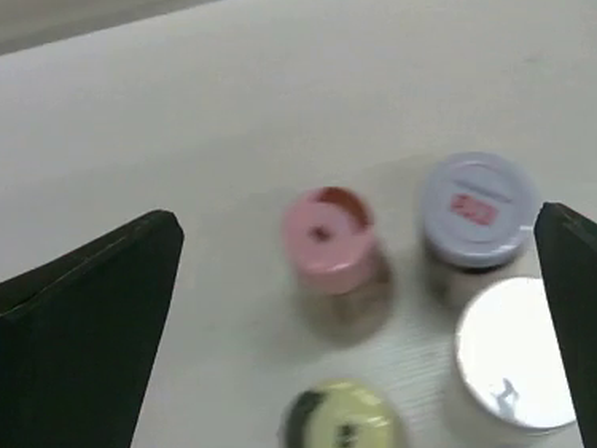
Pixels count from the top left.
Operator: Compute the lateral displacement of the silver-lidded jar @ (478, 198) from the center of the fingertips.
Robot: About 2.3 inches right, I think.
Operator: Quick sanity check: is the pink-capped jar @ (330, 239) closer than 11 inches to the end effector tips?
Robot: yes
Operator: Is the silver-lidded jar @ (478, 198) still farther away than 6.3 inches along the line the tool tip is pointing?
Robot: no
